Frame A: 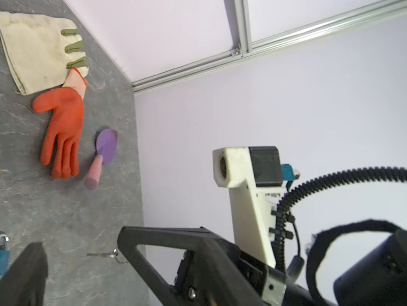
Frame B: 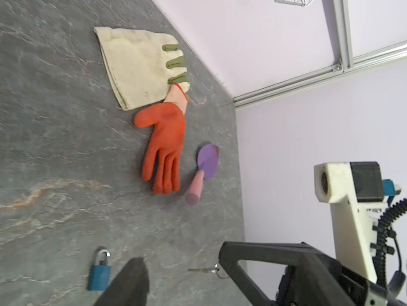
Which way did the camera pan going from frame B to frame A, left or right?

right

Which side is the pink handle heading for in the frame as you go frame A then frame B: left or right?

right

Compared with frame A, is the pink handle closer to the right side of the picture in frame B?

yes

